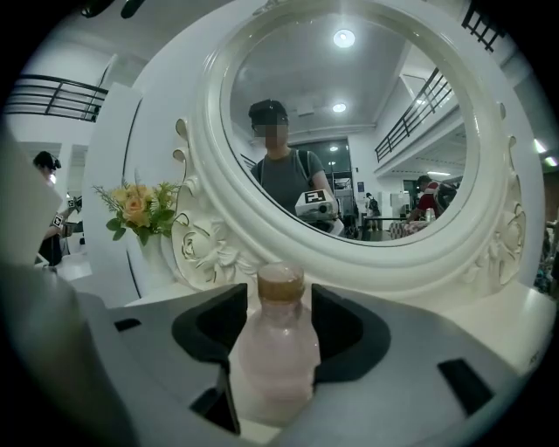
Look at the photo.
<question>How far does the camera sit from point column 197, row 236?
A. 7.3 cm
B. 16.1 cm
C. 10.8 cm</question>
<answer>B</answer>
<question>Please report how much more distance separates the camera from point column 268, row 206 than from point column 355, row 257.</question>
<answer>2.6 cm</answer>
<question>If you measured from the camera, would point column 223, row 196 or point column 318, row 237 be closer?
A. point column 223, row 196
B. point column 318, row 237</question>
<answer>B</answer>
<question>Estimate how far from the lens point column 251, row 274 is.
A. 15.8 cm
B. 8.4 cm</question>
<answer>A</answer>
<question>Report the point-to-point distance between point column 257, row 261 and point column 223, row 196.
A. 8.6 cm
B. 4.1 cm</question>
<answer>A</answer>
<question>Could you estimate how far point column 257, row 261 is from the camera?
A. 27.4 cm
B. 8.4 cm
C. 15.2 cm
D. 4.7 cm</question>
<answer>C</answer>
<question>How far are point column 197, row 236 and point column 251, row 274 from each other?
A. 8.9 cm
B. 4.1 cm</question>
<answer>A</answer>
